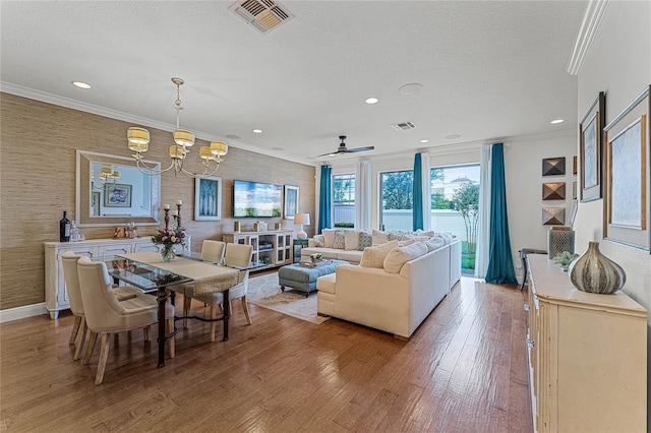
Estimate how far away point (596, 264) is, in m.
1.339
